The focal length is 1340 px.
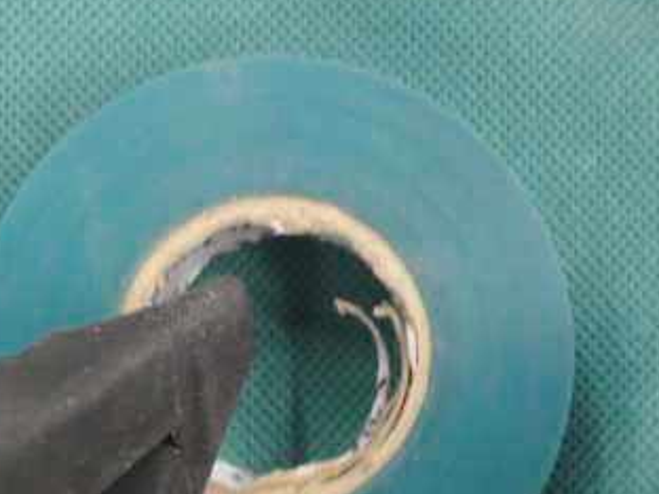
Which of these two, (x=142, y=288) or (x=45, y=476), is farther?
(x=142, y=288)

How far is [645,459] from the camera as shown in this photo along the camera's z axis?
0.554 feet

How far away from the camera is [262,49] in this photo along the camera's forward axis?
0.17 metres

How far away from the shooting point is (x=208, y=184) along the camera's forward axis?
15.8cm

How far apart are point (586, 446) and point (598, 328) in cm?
1.5

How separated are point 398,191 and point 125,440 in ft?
0.15

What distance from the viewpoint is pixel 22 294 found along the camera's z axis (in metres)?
0.16

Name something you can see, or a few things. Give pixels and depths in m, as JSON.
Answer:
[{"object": "teal roll", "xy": [271, 357], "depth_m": 0.167}]

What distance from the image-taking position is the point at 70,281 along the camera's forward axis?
157mm

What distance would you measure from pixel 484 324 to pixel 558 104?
0.111ft

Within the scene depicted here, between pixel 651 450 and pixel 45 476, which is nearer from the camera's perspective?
pixel 45 476

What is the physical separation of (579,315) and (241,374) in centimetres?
4.3

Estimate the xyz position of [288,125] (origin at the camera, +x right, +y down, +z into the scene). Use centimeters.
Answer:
(-0.5, -1.4, 15.8)

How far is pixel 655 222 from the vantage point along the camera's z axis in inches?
6.73

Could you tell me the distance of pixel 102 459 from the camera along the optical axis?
123 millimetres

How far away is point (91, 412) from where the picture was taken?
0.12 m

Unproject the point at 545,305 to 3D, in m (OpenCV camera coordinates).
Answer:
(0.025, 0.007, 0.157)

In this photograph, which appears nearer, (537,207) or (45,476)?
(45,476)
